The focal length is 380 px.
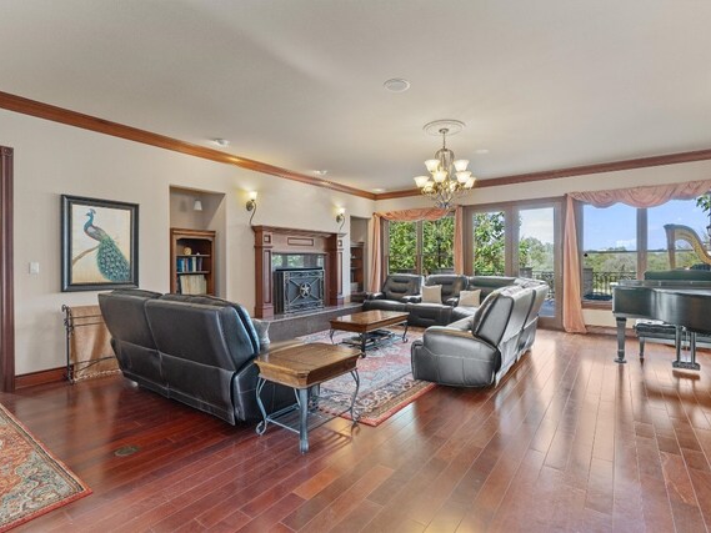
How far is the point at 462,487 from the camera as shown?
2.07m

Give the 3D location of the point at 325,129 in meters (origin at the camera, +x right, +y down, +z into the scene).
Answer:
(-0.36, -1.69, 4.67)

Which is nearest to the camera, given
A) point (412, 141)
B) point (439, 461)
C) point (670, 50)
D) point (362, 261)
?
point (439, 461)

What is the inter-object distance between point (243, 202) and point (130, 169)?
168 centimetres

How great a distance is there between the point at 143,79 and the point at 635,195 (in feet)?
22.3

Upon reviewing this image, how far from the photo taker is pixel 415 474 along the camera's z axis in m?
2.21

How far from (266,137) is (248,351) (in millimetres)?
3245

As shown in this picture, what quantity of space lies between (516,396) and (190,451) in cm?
274

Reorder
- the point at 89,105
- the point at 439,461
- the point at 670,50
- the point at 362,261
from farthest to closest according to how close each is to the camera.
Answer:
the point at 362,261 → the point at 89,105 → the point at 670,50 → the point at 439,461

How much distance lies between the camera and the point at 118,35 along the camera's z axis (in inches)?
110

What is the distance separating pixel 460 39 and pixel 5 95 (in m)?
4.26

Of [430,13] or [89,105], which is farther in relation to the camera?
[89,105]

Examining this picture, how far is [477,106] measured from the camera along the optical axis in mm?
3925

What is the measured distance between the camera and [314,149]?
5493mm

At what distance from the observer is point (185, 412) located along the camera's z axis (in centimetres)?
323

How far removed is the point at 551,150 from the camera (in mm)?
5458

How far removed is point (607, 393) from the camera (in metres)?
3.46

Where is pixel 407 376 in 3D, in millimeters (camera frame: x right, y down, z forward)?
(566, 1175, 4022)

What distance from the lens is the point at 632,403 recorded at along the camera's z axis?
10.5 ft

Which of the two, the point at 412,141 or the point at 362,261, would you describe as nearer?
the point at 412,141

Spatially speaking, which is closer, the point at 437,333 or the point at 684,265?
the point at 437,333

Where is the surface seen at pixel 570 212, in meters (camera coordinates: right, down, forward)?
(3.73, -0.93, 6.40)

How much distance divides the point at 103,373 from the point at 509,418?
4.34m
